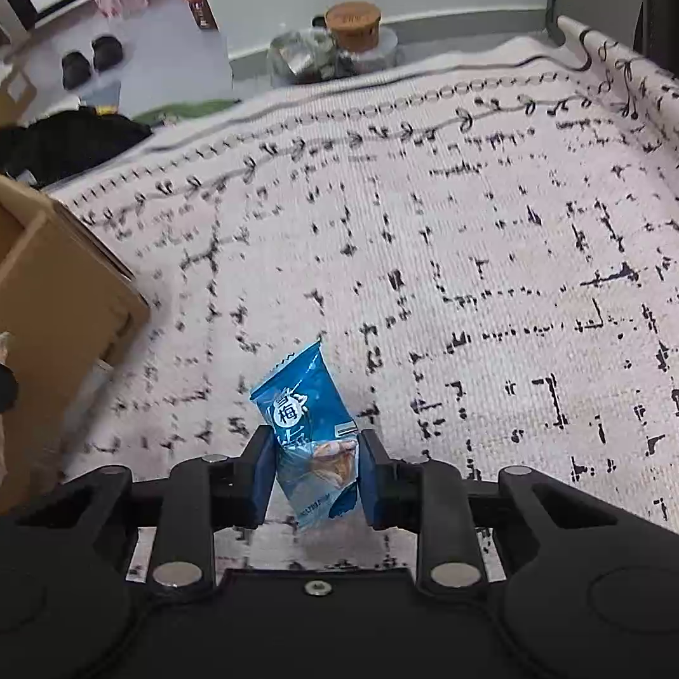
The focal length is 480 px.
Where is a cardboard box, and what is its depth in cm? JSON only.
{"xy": [66, 299], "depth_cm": 20.6}
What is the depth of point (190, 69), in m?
1.290
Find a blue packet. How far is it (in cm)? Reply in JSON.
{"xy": [298, 399], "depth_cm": 13.9}
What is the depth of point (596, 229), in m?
0.212
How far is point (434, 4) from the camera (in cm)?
103.3
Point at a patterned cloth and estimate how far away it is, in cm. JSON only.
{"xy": [531, 259], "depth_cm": 21.4}
